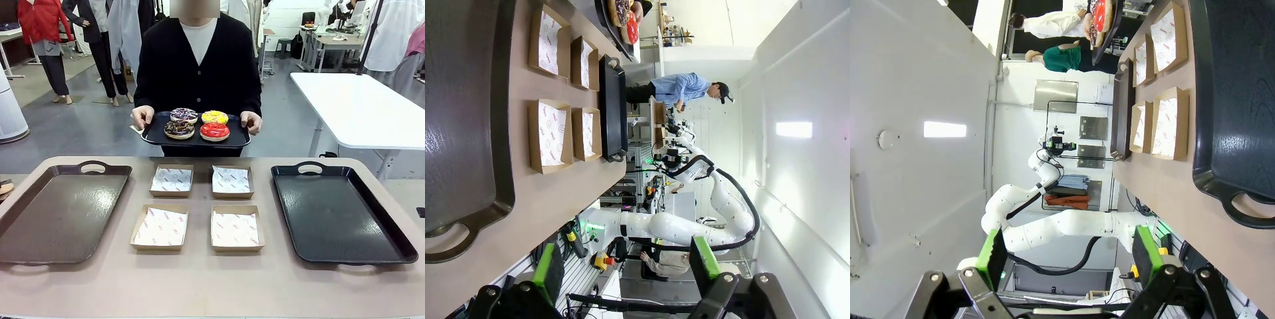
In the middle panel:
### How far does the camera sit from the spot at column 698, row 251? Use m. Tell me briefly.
Estimated at 0.11 m.

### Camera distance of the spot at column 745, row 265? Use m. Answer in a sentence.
It's about 3.91 m away.

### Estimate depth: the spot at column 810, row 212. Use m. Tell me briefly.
2.19 m from the camera.

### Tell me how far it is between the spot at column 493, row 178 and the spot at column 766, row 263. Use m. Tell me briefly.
Around 4.15 m, point to point.

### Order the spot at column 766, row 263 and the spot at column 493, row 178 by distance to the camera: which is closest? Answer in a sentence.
I'd say the spot at column 493, row 178.

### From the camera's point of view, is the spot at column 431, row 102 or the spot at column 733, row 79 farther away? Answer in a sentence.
The spot at column 733, row 79 is further away.

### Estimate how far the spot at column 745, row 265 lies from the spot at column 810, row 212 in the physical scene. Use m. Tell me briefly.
2.19 m or so.

